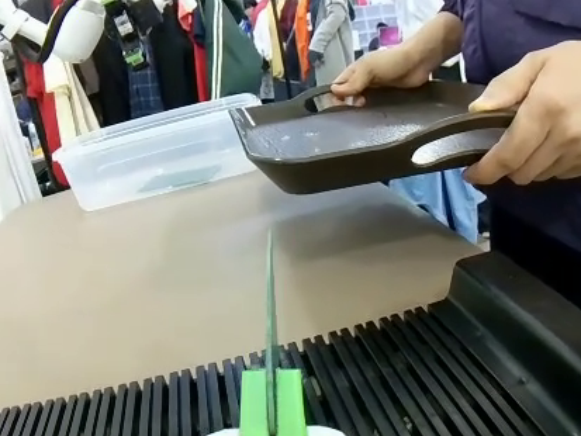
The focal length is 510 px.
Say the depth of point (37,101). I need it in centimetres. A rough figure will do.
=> 187 cm.
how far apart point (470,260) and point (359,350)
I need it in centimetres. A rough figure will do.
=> I get 9 cm.
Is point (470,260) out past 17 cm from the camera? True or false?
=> True
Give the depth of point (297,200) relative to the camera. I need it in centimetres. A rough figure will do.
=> About 60 cm from the camera.
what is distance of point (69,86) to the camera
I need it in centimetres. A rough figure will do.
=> I'd say 176 cm.
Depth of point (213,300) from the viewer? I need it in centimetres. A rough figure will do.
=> Close to 39 cm.
